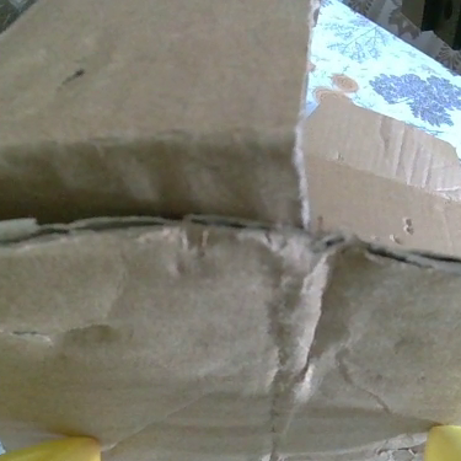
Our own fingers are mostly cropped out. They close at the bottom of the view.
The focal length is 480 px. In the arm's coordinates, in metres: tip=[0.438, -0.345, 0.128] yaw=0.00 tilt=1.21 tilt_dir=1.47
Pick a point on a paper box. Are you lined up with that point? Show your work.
Paper box: pixel (251, 311)
Where the gripper would land if it went straight down: (260, 453)
Error right in the picture ≈ -0.013 m
Error up in the picture ≈ 0.002 m
Picture right, in the arm's axes = (cos(yaw), sin(yaw)) = (cos(0.00), sin(0.00)) = (1.000, 0.000)
Picture up, in the arm's axes = (-sin(yaw), cos(yaw)) = (0.000, 1.000)
Move = error right × picture right + error up × picture up = -0.013 × (1.000, 0.000) + 0.002 × (0.000, 1.000) = (-0.013, 0.002) m
New position = tip + move = (0.438, -0.345) + (-0.013, 0.002) = (0.425, -0.343) m
Length of the move = √((-0.013)² + 0.002²) = 0.013 m
Lined up (within 0.02 m)? 0.013 < 0.02, so yes
